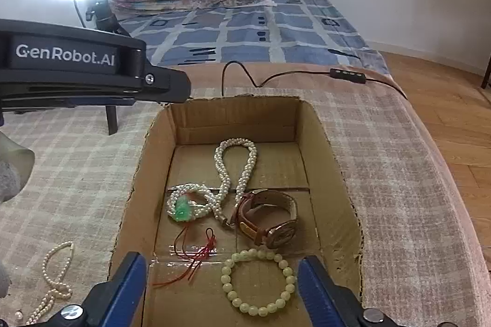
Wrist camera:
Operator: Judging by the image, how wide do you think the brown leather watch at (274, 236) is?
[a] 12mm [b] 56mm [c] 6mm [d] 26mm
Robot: [b] 56mm
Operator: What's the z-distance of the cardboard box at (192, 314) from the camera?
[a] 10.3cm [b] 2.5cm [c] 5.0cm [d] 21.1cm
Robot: [d] 21.1cm
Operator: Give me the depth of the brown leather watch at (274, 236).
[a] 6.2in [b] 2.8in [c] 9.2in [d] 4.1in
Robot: [c] 9.2in
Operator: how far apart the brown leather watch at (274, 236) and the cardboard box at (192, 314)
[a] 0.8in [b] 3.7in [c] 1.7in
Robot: [b] 3.7in
